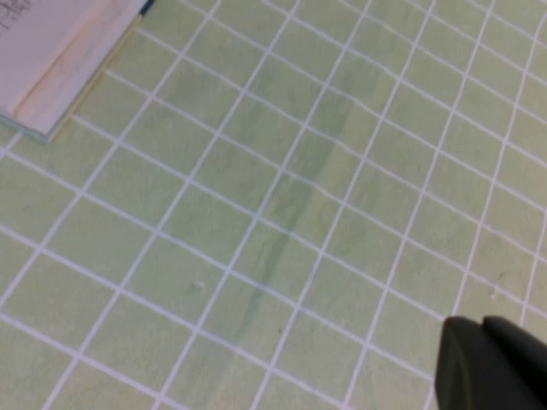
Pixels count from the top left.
### Tell me how far into the scene the point at (340, 119) sits, measured from the camera. Use a full sentence.
The point at (340, 119) appears at a camera distance of 37.4 cm.

### How far does the point at (379, 102) lie from the point of view of this shot? Use a full sentence.
The distance from the camera to the point at (379, 102) is 39.0 cm.

### How far does the point at (378, 24) lie from the point of view of this shot? Use a full sentence.
Seen from the camera, the point at (378, 24) lies at a depth of 41.6 cm.

